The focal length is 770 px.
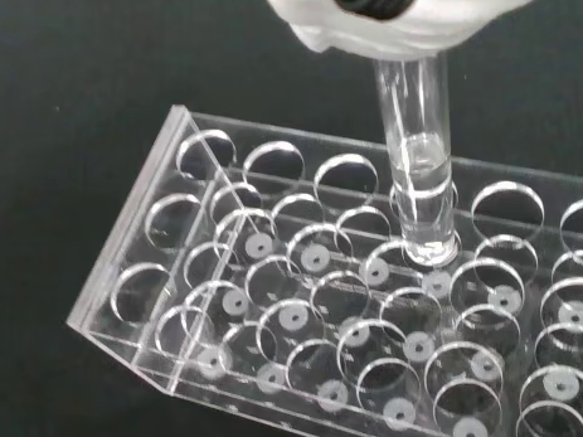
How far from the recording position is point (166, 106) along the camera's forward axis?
1.154 feet

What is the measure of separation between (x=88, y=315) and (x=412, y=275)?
11.6 cm

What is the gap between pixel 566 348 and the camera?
0.254 meters

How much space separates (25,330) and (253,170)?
0.119m

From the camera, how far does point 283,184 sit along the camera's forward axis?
10.81 inches

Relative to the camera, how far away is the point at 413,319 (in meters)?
0.271

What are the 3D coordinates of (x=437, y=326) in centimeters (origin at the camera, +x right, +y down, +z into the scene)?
(5.1, 3.8, 26.8)

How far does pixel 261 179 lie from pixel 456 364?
3.69 inches

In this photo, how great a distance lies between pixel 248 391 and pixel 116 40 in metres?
0.194

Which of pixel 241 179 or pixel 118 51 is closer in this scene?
pixel 241 179

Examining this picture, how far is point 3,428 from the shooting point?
0.962 ft

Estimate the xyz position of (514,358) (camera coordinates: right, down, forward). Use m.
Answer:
(0.075, 0.047, 0.257)

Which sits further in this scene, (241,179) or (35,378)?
(35,378)

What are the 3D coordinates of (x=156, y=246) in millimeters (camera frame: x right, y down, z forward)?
(-43, 9, 244)

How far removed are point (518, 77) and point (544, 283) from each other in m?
0.095

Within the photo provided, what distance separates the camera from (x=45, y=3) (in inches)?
15.93

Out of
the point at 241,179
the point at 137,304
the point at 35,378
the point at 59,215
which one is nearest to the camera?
the point at 137,304

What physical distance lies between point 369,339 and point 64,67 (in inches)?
8.25

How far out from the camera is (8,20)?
404 mm

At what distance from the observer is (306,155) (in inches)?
9.51

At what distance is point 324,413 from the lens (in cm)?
26.5

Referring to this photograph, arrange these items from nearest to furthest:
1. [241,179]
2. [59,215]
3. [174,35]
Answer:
[241,179], [59,215], [174,35]

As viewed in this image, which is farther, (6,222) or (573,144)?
(6,222)
